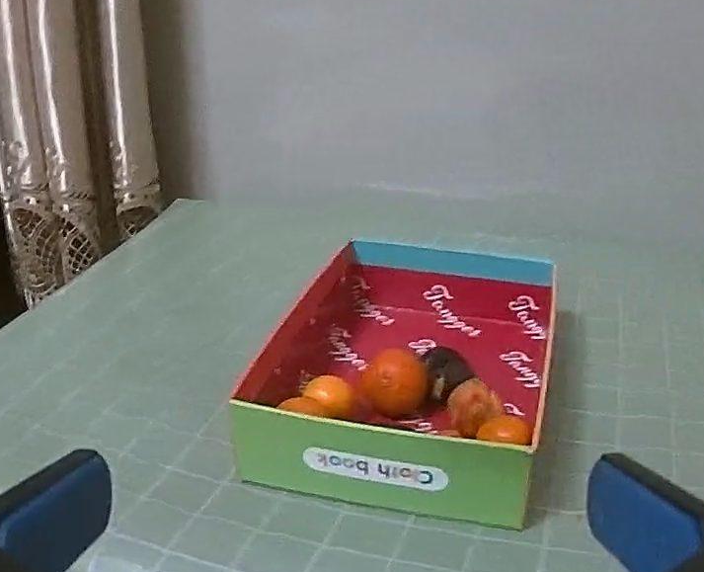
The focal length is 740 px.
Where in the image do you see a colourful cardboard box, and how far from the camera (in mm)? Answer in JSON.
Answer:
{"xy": [385, 475], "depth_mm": 377}

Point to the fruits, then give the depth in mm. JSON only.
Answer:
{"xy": [398, 381], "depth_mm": 450}

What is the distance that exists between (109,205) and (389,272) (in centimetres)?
41.3

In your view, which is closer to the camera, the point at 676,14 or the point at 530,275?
the point at 530,275

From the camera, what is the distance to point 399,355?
1.515 feet

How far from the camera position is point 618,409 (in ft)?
1.546

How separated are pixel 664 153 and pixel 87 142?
0.627 meters

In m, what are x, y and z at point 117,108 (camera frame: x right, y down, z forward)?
(-0.266, -0.202, 0.793)

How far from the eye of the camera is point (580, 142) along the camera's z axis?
72.8 cm

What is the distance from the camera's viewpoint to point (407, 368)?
45.3cm

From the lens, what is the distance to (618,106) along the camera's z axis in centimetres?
69.9

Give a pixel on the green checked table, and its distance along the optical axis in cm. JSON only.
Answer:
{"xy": [668, 364], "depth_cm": 51.8}

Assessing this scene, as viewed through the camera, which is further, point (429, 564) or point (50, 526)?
point (429, 564)

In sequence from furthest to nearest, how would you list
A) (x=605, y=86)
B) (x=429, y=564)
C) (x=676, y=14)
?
(x=605, y=86) > (x=676, y=14) > (x=429, y=564)

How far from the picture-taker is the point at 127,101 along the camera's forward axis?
79.5cm

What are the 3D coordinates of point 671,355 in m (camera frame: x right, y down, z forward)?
(0.246, 0.053, 0.529)

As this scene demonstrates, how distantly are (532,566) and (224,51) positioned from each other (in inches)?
26.75

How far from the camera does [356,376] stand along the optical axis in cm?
51.1

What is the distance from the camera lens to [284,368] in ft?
1.534

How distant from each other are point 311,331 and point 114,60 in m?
0.450
